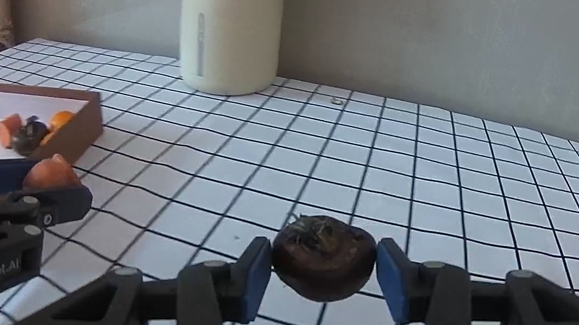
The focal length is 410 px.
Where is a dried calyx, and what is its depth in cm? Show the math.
Location: (322, 258)
Endpoints: (306, 298), (337, 220)
Size in the image = sqrt((337 - 306)**2 + (298 - 220)**2) = 84 px
True size ~ 2.9 cm
Distance from the camera = focal length * true size / size in the image = 410 * 2.9 / 84 = 14.2 cm
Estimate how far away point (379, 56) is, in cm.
56.2
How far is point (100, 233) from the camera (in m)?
0.262
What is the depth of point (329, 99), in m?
0.533
